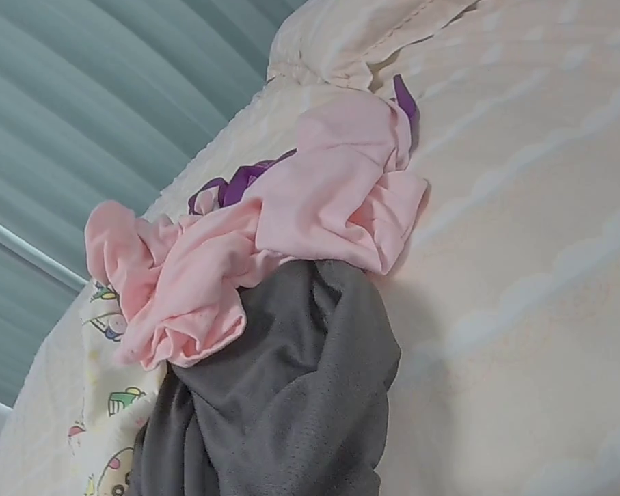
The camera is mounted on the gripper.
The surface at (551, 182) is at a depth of 184 mm.
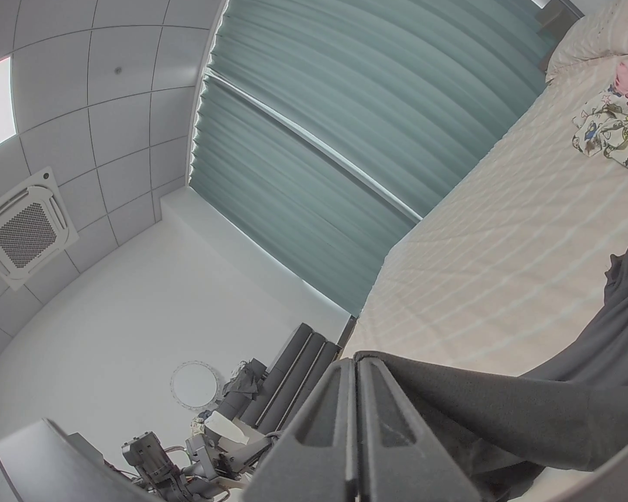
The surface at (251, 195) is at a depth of 2487 mm.
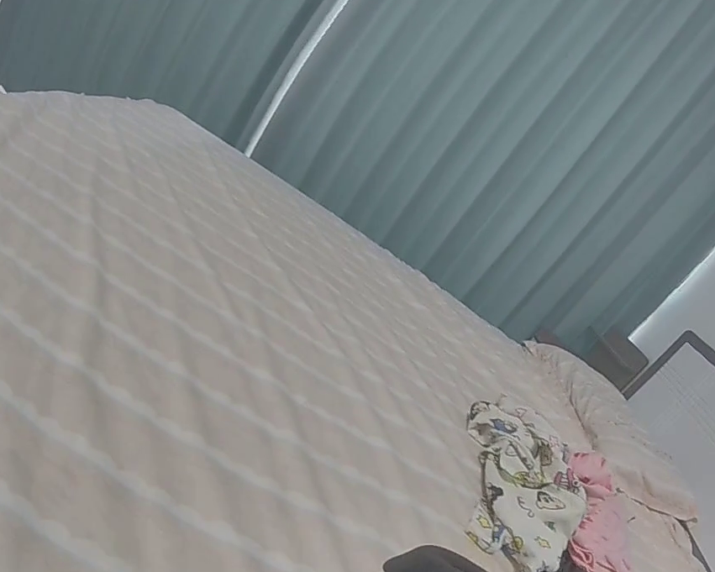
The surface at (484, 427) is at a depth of 705 mm.
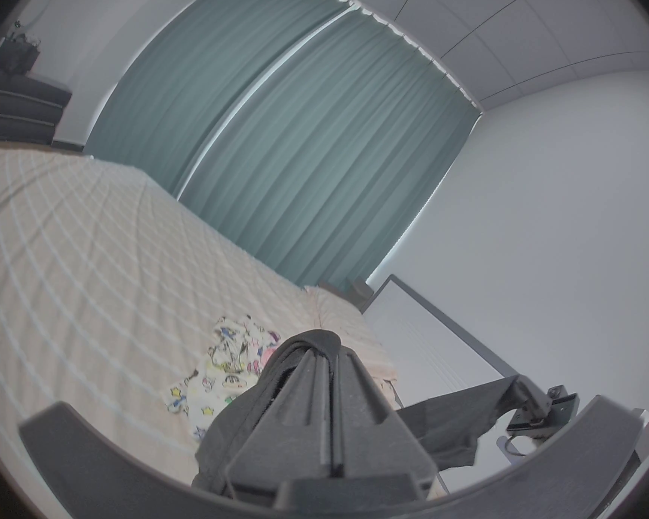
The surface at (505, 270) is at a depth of 666 mm.
